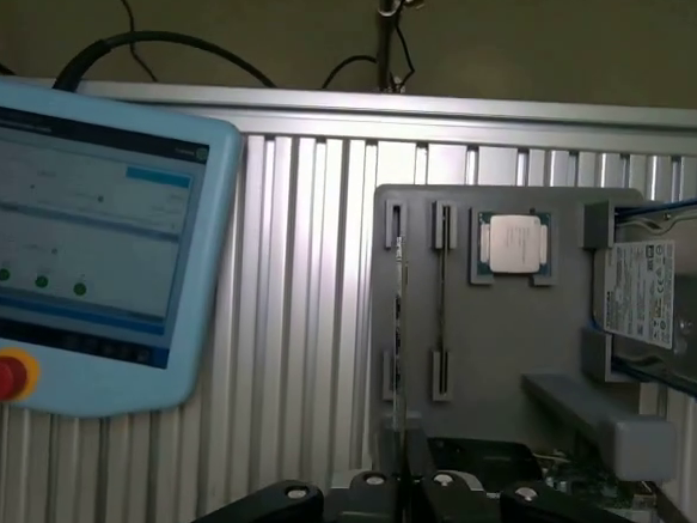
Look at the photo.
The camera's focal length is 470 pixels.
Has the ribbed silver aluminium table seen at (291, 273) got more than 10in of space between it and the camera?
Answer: Yes
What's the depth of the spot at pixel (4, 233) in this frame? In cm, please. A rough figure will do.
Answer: 35cm
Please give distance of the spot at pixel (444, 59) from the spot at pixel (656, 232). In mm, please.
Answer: 1097mm
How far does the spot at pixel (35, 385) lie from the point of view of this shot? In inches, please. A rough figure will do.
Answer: 13in
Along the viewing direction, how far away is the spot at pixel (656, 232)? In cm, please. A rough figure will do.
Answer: 28cm
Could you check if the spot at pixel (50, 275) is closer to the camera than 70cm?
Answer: Yes
